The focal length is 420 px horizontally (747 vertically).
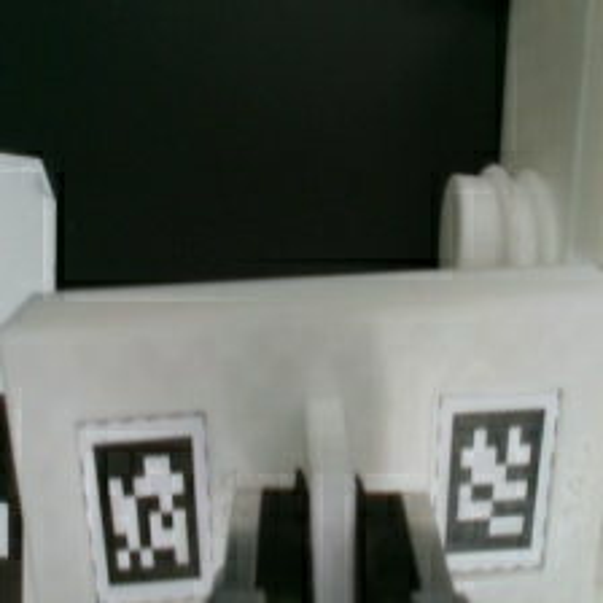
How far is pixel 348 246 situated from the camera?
0.153 m

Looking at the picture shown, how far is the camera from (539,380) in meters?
0.108

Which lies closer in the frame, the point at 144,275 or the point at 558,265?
the point at 558,265

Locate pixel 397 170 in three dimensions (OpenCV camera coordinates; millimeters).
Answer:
(33, -25, 151)

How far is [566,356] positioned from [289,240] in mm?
87

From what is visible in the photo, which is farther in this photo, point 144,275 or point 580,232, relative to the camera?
point 144,275

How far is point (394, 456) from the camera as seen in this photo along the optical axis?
0.357ft

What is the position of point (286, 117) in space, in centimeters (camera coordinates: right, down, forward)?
(-0.7, -3.6, 15.0)

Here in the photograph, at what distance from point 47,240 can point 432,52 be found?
142 millimetres

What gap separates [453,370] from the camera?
0.106 m

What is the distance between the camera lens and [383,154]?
0.495 feet

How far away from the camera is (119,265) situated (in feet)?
0.505

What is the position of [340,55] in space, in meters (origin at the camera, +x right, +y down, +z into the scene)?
(0.012, -0.047, 0.149)

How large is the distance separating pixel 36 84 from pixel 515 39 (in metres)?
0.163

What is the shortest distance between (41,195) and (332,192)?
0.340ft

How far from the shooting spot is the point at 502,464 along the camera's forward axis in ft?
0.367

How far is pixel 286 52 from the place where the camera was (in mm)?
149

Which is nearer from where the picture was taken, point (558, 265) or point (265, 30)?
point (558, 265)

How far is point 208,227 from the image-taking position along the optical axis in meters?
0.153

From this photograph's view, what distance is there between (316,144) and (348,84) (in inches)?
0.63

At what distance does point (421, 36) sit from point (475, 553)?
9.6cm
